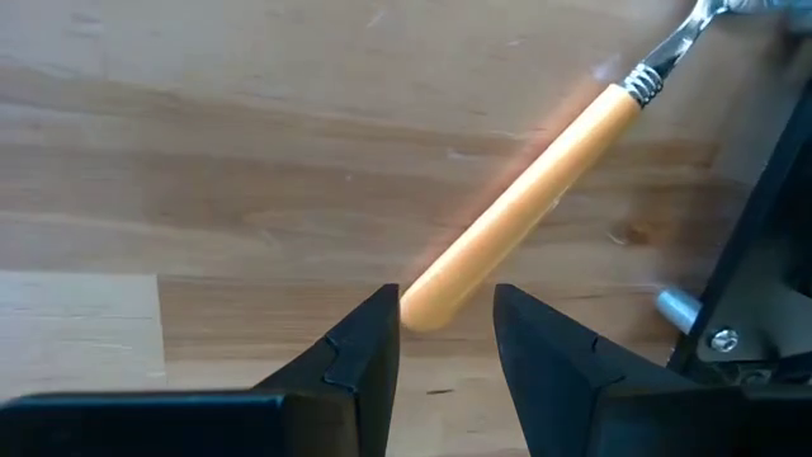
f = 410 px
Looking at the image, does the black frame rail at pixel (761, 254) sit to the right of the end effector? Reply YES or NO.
YES
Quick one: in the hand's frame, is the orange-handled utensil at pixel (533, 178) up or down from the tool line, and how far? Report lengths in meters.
For the arm to point straight at the orange-handled utensil at pixel (533, 178), its up/down shift in the gripper's own frame is 0.027 m up.
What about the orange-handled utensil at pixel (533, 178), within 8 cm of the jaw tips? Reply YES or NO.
YES
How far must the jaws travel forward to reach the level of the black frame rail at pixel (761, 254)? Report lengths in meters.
The remaining forward travel before the fingers are even with the black frame rail at pixel (761, 254) is 0.032 m.
